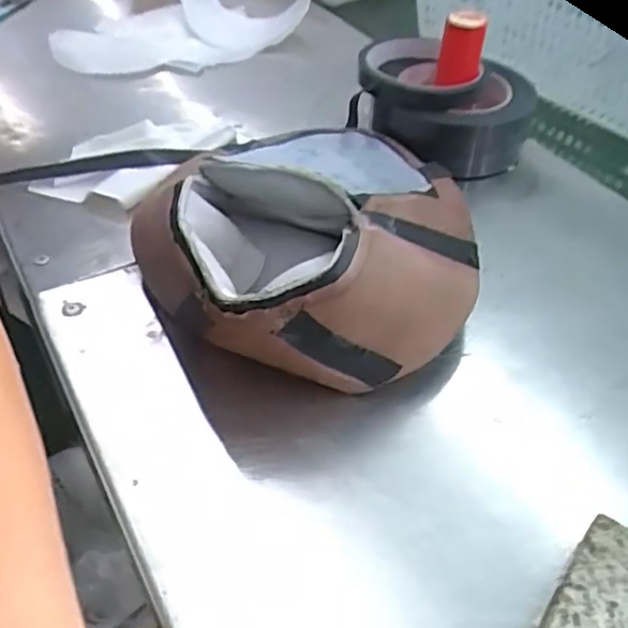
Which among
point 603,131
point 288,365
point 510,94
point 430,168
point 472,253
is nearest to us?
point 288,365

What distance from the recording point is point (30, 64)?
662 millimetres

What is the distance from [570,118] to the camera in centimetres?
65.4

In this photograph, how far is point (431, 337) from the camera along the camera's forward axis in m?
0.332

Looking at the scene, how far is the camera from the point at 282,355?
0.317 m

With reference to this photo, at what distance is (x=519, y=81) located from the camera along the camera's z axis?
504 mm

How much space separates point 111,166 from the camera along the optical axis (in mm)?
476

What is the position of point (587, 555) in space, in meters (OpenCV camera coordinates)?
(0.109, 0.096, 0.264)

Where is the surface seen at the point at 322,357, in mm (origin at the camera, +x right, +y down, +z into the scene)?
(4, 21, 315)

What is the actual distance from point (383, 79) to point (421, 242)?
0.594ft

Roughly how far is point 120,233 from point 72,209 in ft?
0.146

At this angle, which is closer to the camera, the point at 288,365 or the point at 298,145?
the point at 288,365

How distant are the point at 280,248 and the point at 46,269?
0.144 m

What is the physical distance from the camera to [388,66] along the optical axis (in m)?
0.545

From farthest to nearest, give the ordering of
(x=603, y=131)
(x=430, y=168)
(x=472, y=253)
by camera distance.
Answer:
(x=603, y=131), (x=430, y=168), (x=472, y=253)

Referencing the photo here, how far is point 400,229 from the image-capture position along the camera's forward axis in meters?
0.389

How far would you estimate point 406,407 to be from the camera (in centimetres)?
35.6

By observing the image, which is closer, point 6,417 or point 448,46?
point 6,417

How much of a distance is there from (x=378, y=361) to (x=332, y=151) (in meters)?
0.223

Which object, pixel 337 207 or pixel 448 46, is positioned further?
pixel 448 46

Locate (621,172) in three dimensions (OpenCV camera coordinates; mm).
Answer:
(290, -134, 628)

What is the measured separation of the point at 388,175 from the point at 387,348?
0.181m

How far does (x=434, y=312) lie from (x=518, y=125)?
217mm
